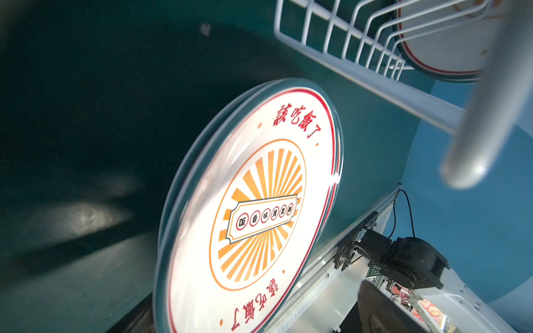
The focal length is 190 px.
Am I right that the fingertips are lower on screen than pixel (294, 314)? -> no
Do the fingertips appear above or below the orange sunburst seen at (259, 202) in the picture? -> below
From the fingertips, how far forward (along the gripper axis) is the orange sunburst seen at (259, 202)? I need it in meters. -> approximately 0.065 meters
